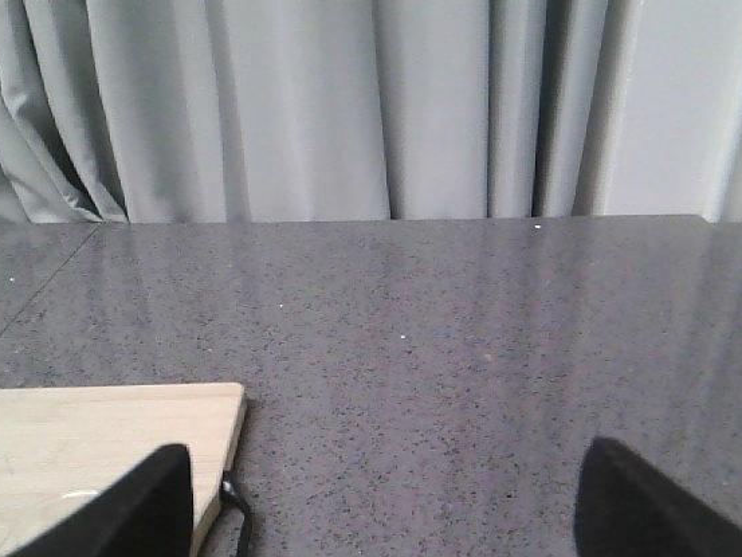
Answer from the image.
> For a straight-on approach to the black loop handle at (228, 556), what lateral and vertical repositioning does the gripper need first? Roughly is fine.
9 cm left, then 17 cm down
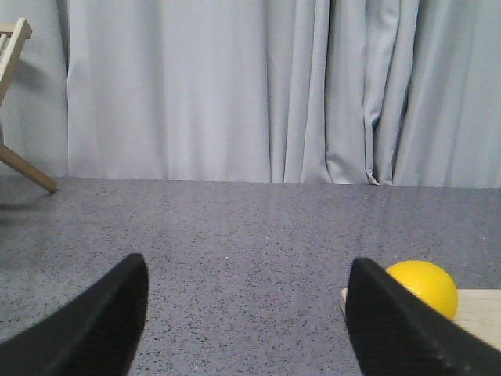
> For a straight-on approach to the lemon at (426, 285), what lateral and vertical repositioning does the gripper need first? Roughly is fine.
16 cm right, then 14 cm down
